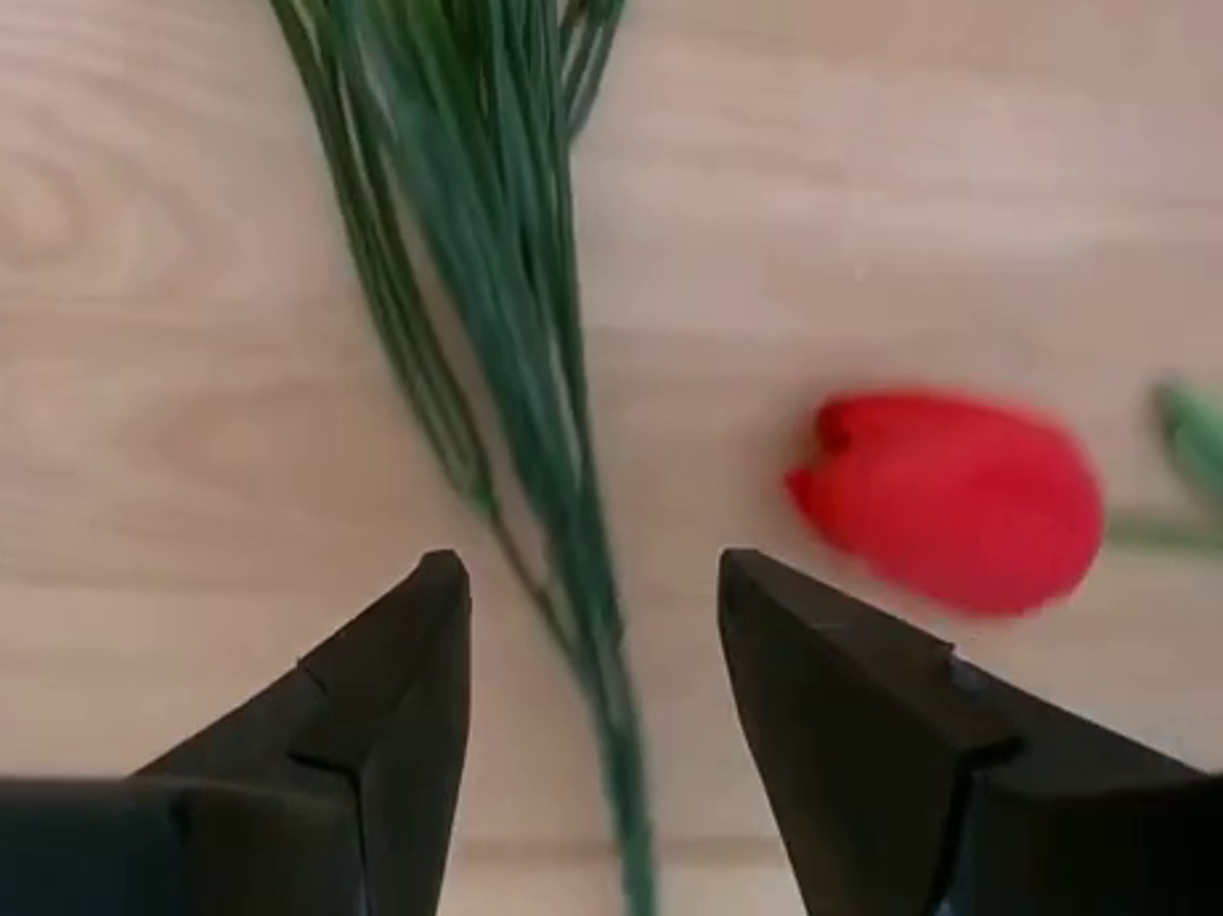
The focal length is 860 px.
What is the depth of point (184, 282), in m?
0.136
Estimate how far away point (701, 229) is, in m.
0.143
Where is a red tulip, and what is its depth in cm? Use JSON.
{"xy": [948, 489], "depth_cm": 12.7}
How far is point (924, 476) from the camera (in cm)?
12.7
